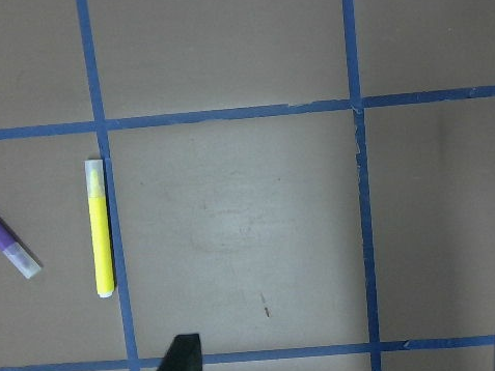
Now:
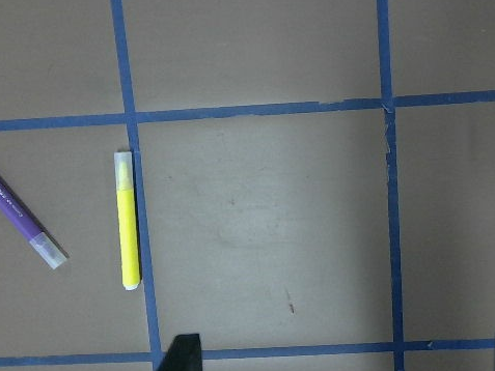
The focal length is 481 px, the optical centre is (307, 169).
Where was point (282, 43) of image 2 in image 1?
[249, 46]
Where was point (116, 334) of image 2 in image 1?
[93, 342]
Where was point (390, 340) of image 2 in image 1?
[366, 341]
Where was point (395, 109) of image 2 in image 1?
[364, 109]
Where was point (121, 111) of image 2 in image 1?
[91, 119]
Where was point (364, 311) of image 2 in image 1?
[340, 313]
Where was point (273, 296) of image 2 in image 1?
[248, 300]
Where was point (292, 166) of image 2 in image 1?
[262, 169]
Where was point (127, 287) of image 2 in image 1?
[101, 295]
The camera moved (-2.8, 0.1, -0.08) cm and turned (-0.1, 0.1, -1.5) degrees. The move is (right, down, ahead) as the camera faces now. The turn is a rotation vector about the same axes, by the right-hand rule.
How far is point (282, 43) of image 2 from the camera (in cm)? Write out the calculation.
Same point in image 1: (249, 46)
Lens distortion: small
Corrected for the turn = (249, 46) rotated by (0.1, -0.1, 1.5) degrees = (251, 44)
Parallax in x = 251 - 282 = -31 px
Pixels from centre = 251 - 307 = -56 px
Depth = (focal length · move right - pixels from centre · move ahead) / parallax = (481 · (-2.8) - (-56) · (-0.08)) / (-31) = (-1346.8 - 4.48) / (-31) = -1351.28 / (-31) = 43.6 cm
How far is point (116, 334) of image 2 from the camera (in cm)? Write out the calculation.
Same point in image 1: (93, 342)
Lens distortion: small
Corrected for the turn = (93, 342) rotated by (0.1, -0.1, 1.5) degrees = (88, 336)
Parallax in x = 88 - 116 = -28 px
Pixels from centre = 88 - 307 = -219 px
Depth = (focal length · move right - pixels from centre · move ahead) / parallax = (481 · (-2.8) - (-219) · (-0.08)) / (-28) = (-1346.8 - 17.52) / (-28) = -1364.32 / (-28) = 48.7 cm
